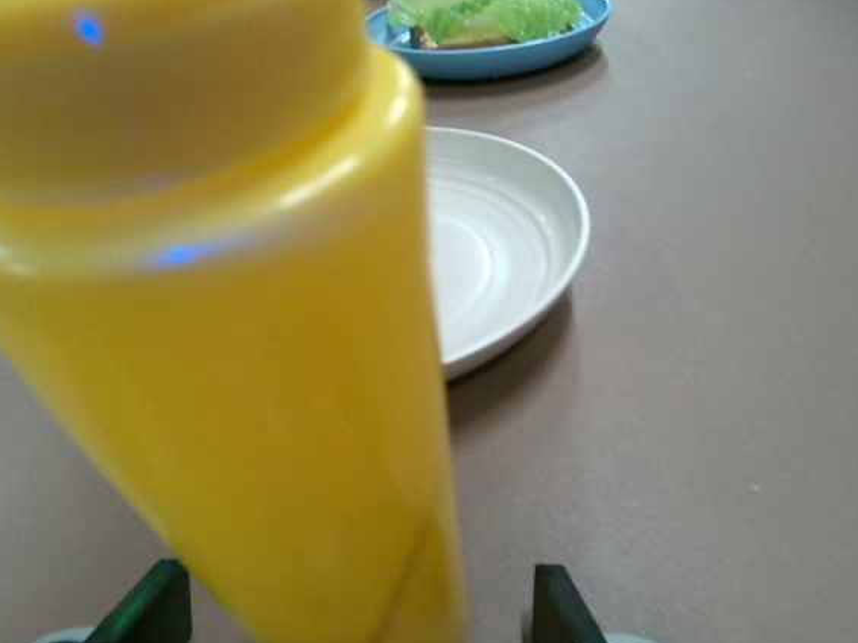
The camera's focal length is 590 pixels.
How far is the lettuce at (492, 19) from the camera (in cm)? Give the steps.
Real span ≈ 14.8 cm
Edge pixels: (388, 19), (577, 19)
Apparent span = 577 - 388 = 189 px
Distance from the camera = focal length · real span / apparent span = 590 · 14.8 / 189 = 46.2 cm
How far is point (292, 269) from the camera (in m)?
0.070
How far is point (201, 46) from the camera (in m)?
0.062
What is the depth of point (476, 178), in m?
0.287
